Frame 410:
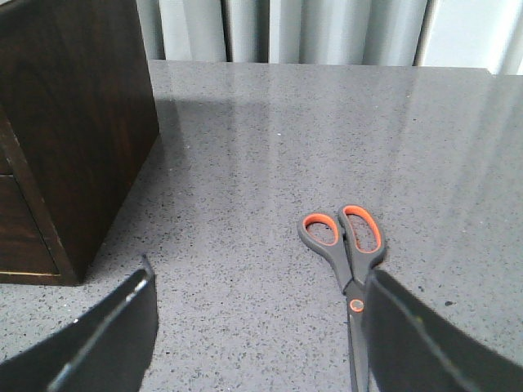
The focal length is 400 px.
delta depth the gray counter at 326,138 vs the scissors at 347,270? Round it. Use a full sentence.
The camera's distance to the gray counter at 326,138 is greater than its distance to the scissors at 347,270 by 0.18 metres.
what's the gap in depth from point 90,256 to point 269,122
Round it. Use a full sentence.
The distance from the camera to point 269,122 minus the distance to point 90,256 comes out to 0.20 metres.
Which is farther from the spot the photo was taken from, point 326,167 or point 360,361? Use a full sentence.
Comparing how far point 326,167 and point 360,361 are from the camera, the farther is point 326,167.
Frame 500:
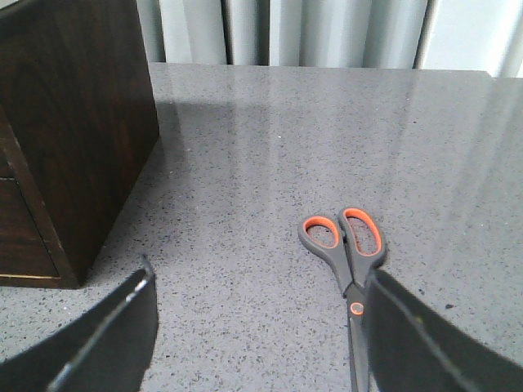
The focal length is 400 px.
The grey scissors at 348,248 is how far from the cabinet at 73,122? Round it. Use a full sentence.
distance from the cabinet at 73,122 to the grey scissors at 348,248 is roughly 0.25 metres
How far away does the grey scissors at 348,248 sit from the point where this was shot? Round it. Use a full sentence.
Seen from the camera, the grey scissors at 348,248 lie at a depth of 0.37 metres.
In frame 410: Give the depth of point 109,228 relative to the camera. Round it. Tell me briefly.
Point 109,228 sits 0.39 metres from the camera.
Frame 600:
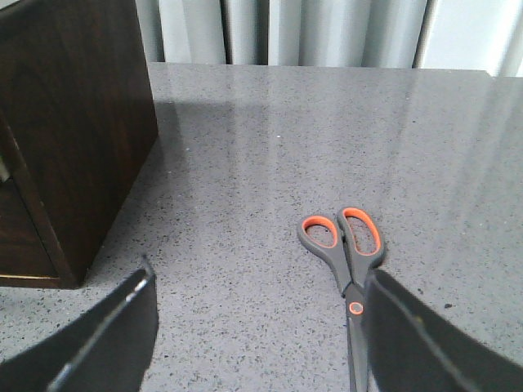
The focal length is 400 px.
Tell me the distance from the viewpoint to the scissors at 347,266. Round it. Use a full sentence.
Looking through the camera, the scissors at 347,266 are about 0.34 metres away.
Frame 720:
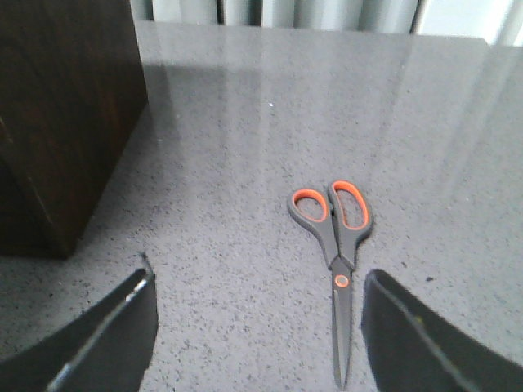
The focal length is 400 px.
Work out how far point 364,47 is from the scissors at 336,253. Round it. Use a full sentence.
The distance of point 364,47 from the scissors at 336,253 is about 0.42 metres.
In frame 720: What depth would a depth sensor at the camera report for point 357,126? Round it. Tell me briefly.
The distance between the lens and point 357,126 is 0.49 metres.
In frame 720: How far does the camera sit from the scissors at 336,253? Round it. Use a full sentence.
Measured from the camera, the scissors at 336,253 are 0.34 metres away.
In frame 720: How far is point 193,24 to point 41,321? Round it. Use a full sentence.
The actual distance between point 193,24 and point 41,321 is close to 0.54 metres.
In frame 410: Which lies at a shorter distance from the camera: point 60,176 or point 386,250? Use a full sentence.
Point 60,176 and point 386,250 differ in depth, and the closer of them is point 60,176.
